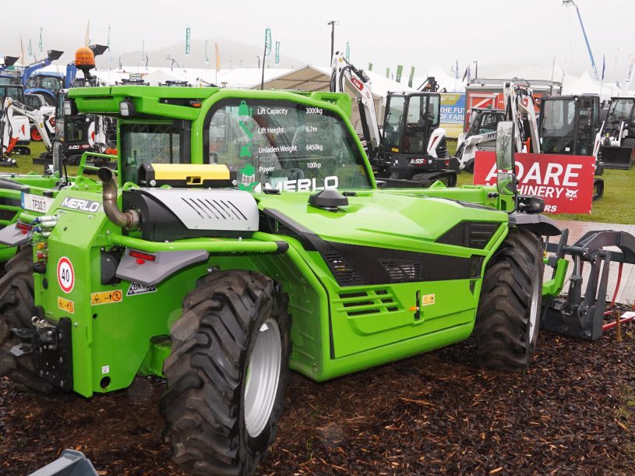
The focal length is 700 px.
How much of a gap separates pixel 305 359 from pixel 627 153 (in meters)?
23.9

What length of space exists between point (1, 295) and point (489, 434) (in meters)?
3.00

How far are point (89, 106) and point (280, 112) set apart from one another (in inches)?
46.9

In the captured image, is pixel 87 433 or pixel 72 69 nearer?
pixel 87 433

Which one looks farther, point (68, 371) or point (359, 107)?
point (359, 107)

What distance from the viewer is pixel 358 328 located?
12.9ft

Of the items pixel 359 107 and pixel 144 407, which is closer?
pixel 144 407

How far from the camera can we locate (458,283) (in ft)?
15.5

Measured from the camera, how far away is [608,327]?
6.37 m

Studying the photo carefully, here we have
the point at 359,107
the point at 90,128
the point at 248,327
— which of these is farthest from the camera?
the point at 90,128

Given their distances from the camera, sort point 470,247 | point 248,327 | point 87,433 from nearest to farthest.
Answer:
point 248,327, point 87,433, point 470,247

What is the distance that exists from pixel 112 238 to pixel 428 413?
2.30 meters

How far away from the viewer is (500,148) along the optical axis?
5868 mm

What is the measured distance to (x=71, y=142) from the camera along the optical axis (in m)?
18.3

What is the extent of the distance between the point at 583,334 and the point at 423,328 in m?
2.30

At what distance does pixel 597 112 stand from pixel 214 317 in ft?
61.5

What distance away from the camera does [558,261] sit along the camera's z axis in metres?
6.22

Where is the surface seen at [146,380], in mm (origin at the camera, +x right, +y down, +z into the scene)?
(-1079, 902, 4370)

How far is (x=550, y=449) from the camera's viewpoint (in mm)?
4061

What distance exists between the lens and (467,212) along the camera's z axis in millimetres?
4886

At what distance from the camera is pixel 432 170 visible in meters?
18.0

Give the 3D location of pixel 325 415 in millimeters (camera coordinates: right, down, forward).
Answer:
(48, 1107, 4332)

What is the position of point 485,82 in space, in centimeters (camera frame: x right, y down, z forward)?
(809, -749, 3374)
